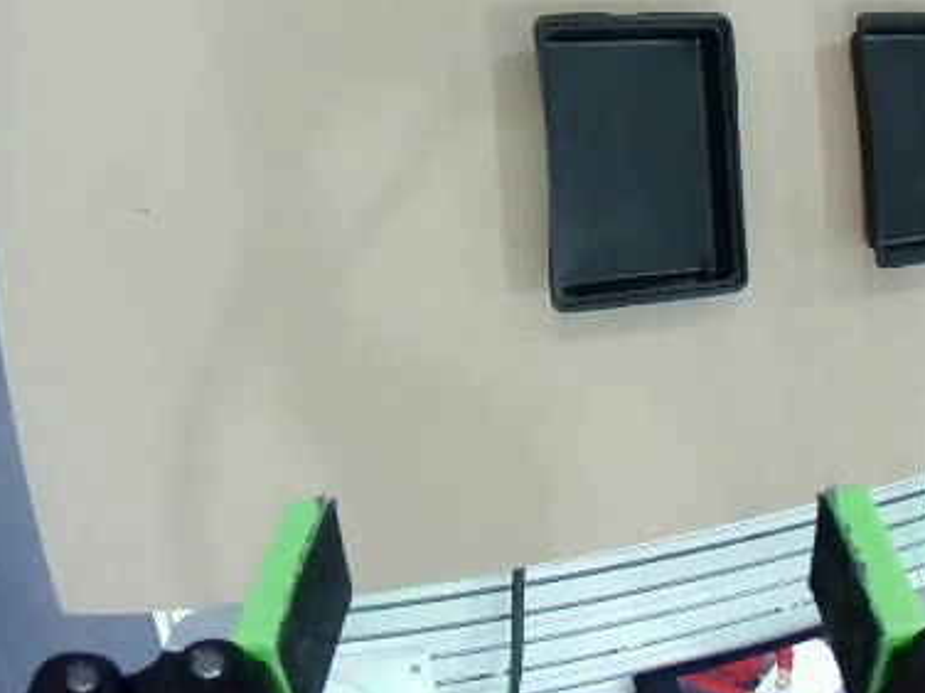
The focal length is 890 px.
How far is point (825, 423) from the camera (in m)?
0.66
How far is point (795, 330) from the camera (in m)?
0.65
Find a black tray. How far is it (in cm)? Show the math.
Position in the image: (635, 87)
Edges: (632, 15), (649, 300)
Size in the image = √((649 − 632)² + (300 − 15)²) = 286 px
Real size ≈ 18.8 cm
Depth = focal length × real size ÷ size in the image = 890 × 18.8 ÷ 286 = 58.5 cm
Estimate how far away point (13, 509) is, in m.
1.28
